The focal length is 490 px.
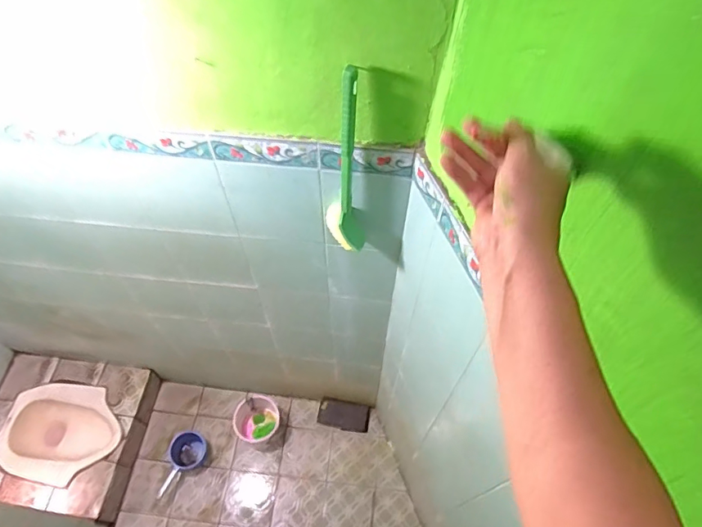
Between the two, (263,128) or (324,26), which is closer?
(324,26)

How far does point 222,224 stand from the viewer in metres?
1.198

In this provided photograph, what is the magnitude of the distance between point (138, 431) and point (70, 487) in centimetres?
31.7

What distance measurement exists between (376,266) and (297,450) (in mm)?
1359

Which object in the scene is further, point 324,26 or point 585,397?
point 324,26

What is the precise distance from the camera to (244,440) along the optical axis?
2135 millimetres

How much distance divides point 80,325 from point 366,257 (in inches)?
53.47

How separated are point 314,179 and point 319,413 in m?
1.565

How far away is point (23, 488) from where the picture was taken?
81.16 inches

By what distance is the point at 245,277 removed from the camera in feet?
4.497

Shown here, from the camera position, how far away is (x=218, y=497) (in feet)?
6.892

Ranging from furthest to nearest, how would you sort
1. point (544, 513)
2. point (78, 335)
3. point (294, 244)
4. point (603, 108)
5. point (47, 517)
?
1. point (78, 335)
2. point (47, 517)
3. point (294, 244)
4. point (603, 108)
5. point (544, 513)

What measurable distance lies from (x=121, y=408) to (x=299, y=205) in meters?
1.569

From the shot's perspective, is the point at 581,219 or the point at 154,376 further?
the point at 154,376

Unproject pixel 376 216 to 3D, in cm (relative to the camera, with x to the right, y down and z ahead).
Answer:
(5.5, -10.1, 106.0)

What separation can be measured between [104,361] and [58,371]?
22.0 cm

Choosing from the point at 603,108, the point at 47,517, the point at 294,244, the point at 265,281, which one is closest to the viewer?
the point at 603,108

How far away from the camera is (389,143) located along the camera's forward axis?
0.877 metres

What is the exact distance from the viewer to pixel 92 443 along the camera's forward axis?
2236mm

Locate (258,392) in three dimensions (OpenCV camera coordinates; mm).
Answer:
(-410, 574, 2199)

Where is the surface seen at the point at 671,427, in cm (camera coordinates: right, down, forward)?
(31.4, 16.1, 48.3)

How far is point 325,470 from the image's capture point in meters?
2.203

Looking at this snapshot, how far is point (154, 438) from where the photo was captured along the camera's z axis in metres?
2.334
